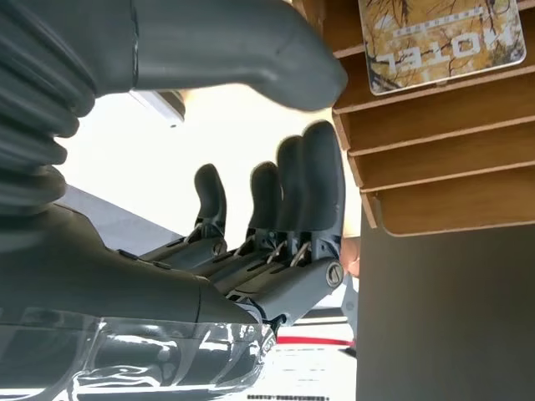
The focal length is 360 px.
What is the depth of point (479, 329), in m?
0.240
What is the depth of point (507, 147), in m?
0.177
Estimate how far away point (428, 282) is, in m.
0.275
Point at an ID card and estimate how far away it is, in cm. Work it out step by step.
Pixel: (436, 41)
Edges: (365, 48), (520, 27)
Span in the image = sqrt((520 - 365)**2 + (48 - 27)**2) = 156 px
Physical span ~ 5.4 cm
Distance from the camera = focal length * physical span / span in the image = 360 * 5.4 / 156 = 12.5 cm
